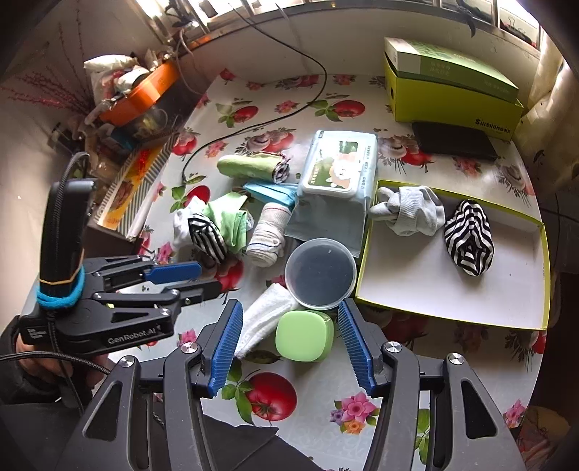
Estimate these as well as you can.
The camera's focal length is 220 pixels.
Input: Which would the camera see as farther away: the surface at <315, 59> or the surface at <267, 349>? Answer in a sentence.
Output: The surface at <315, 59>, it's more distant.
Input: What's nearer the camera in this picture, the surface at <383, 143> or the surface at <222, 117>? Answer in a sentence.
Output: I'd say the surface at <383, 143>.
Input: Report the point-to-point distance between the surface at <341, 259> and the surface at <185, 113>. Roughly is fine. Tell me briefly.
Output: About 70 cm apart.
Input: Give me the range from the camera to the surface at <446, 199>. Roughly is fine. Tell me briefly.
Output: Around 23 cm.
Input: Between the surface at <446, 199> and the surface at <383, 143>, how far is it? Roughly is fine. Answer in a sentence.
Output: My estimate is 15 cm.
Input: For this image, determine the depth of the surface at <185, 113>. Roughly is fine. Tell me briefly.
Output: Somewhere near 58 cm.
